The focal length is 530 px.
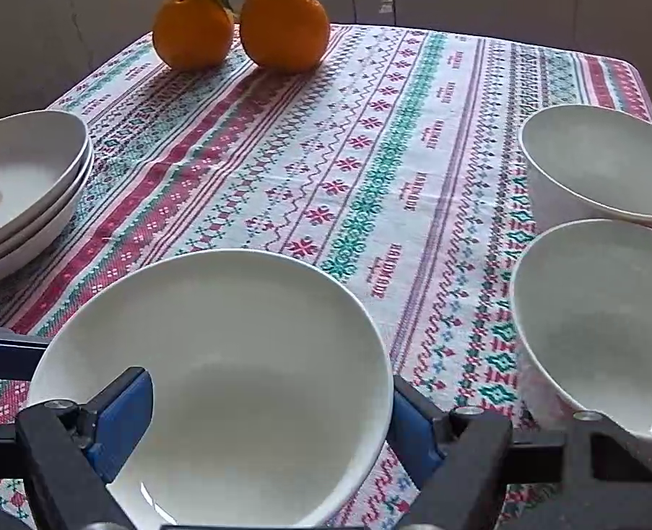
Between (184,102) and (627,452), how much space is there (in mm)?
436

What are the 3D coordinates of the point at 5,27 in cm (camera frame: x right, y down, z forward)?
(-91.8, -70.0, 125.6)

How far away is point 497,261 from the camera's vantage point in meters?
0.275

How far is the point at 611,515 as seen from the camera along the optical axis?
5.6 centimetres

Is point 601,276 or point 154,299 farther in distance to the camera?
point 601,276

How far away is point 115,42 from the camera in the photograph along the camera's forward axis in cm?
123.4

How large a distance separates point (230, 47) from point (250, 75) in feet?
0.162

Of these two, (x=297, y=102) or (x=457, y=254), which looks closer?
(x=457, y=254)

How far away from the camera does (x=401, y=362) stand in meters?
0.237

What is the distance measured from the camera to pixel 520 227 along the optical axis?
29.7 cm

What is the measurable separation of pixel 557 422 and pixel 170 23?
454 mm

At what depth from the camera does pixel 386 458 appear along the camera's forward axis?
20.3cm

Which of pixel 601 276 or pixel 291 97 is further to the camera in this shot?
pixel 291 97

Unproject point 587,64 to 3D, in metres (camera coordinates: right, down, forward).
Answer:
(0.259, -0.191, 0.454)

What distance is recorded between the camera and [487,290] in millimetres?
265

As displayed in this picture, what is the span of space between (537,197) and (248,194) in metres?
0.176

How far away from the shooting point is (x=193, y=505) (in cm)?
13.8
